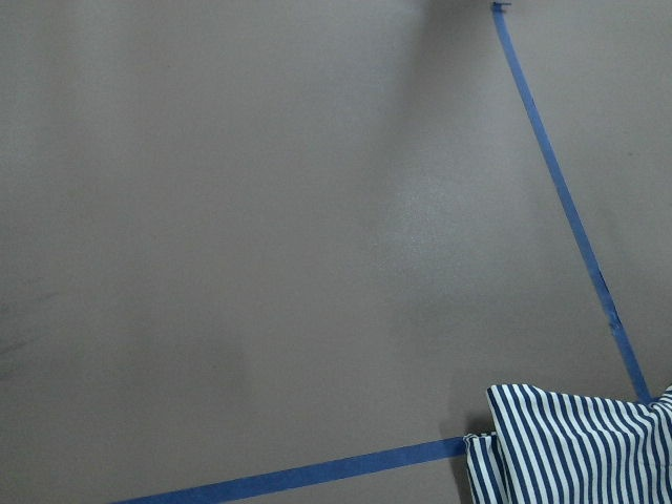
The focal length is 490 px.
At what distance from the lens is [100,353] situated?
0.275 m

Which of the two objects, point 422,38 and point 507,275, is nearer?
point 507,275

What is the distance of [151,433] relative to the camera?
0.264 m

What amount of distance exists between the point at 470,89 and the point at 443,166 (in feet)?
0.262

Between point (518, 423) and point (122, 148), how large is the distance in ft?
0.990

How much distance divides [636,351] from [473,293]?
4.61 inches

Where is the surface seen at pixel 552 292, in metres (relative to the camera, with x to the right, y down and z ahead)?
(0.147, 0.026, 0.332)

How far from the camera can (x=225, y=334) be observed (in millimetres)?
289

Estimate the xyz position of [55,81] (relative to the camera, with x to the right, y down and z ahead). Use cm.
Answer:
(-19.5, -12.0, 33.7)

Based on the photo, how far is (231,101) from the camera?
1.156 ft

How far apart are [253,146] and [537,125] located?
222 mm

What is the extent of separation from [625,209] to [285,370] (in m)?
0.280

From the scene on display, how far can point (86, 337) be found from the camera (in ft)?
0.909

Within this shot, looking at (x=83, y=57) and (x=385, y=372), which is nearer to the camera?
(x=385, y=372)

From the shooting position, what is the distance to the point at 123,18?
0.366 meters

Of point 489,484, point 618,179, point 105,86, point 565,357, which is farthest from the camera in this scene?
point 618,179

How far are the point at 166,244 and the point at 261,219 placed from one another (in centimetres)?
6.1

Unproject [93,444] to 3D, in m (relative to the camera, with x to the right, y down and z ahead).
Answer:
(-0.128, 0.100, 0.257)

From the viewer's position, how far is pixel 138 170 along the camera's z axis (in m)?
0.321

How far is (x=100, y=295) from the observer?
0.287 metres

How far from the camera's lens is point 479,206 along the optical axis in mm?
349

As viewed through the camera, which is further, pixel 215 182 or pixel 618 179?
pixel 618 179

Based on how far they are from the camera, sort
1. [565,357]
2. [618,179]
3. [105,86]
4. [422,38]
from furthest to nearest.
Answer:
[422,38], [618,179], [105,86], [565,357]
